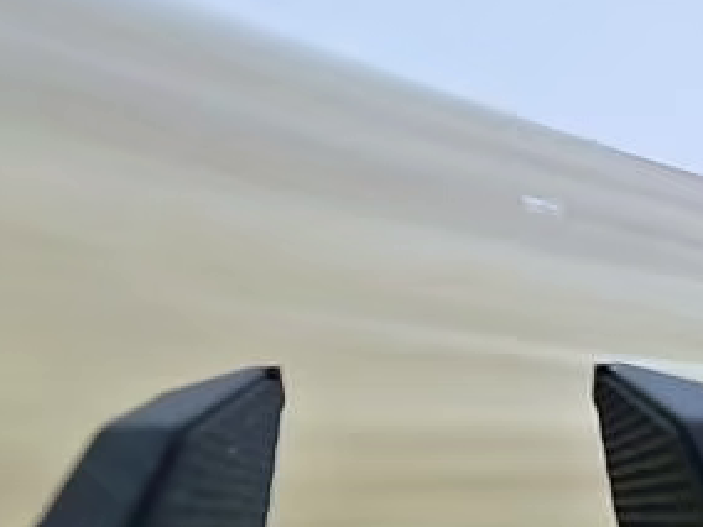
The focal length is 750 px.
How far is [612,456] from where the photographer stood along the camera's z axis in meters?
0.09

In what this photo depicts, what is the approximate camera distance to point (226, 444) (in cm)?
7.9

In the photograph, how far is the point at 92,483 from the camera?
65mm

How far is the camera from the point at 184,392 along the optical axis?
83mm

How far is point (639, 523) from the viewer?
0.258 ft
